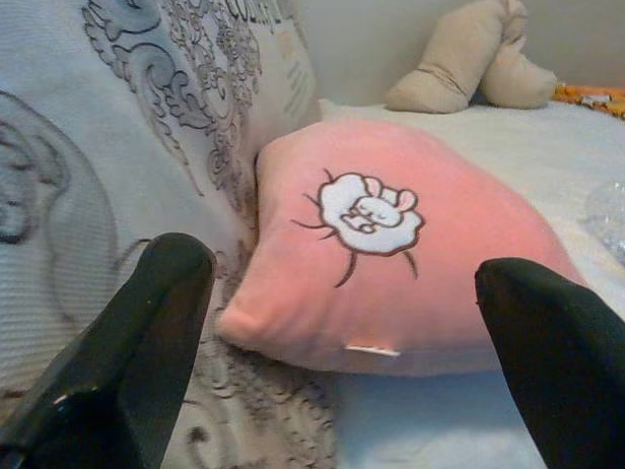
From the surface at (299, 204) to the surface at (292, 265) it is 0.05 metres.
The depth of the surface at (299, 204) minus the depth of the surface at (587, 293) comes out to 0.20 metres.
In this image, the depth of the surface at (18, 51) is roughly 0.15 metres.
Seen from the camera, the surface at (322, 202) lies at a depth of 0.29 metres.
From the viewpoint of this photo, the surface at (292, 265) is 0.25 metres away.
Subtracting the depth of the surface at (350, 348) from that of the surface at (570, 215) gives 0.34 metres.
